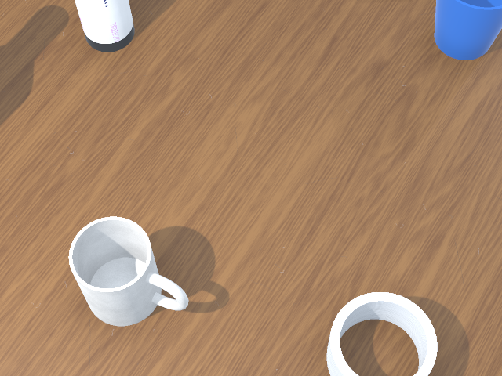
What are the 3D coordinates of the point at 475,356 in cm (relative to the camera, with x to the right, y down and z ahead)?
(20.6, 15.5, 80.3)

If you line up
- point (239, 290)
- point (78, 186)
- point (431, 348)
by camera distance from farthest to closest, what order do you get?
point (78, 186)
point (239, 290)
point (431, 348)

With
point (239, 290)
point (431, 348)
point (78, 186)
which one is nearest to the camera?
point (431, 348)

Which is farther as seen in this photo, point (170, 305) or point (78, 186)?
point (78, 186)

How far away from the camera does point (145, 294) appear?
784 millimetres

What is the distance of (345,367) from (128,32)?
1.457 ft

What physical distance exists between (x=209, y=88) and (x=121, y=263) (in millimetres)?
222

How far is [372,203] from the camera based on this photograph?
0.879m

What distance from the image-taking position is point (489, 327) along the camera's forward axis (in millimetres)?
816

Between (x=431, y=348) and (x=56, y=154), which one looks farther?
(x=56, y=154)

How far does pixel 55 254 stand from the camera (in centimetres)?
85.7

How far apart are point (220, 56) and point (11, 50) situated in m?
0.233

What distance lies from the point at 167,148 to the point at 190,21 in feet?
0.551

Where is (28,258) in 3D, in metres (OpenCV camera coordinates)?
(-0.217, 0.069, 0.855)

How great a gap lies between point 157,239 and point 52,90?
216 millimetres

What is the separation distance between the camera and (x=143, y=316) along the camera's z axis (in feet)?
2.687

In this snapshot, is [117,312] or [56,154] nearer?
[117,312]

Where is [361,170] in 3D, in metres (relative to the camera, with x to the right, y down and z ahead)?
(0.114, -0.018, 0.897)

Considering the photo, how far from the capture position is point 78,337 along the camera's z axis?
0.817 meters

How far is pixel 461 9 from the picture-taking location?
34.50 inches

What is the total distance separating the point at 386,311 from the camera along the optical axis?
80.0 centimetres

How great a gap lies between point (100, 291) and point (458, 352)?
0.330 metres

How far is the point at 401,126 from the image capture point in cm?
92.1
